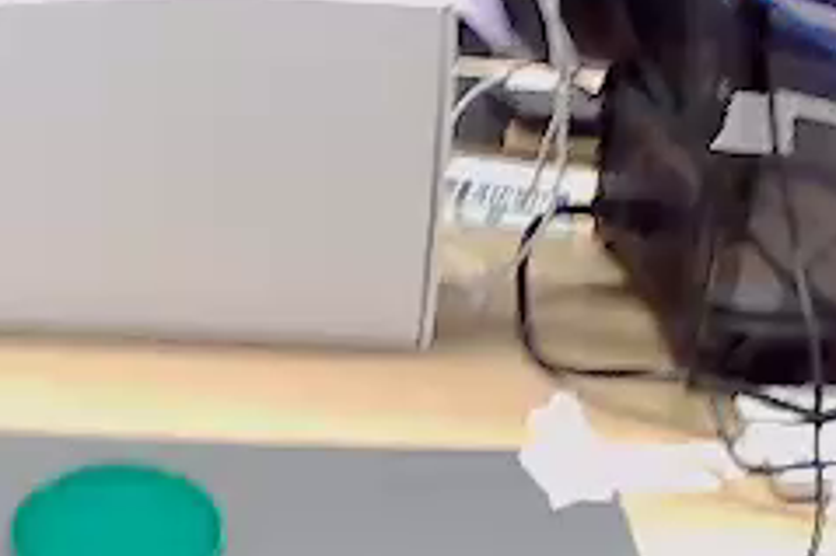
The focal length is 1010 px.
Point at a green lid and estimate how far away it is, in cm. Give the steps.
Pixel: (110, 533)
Opposite edges: (12, 536), (222, 536)
Size in pixels = 222 − 12 = 210 px
Real size ≈ 8.5 cm
Depth = focal length × real size / size in pixels = 1010 × 8.5 / 210 = 40.9 cm
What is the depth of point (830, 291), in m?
0.46
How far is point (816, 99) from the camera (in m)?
0.40
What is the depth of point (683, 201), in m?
0.49
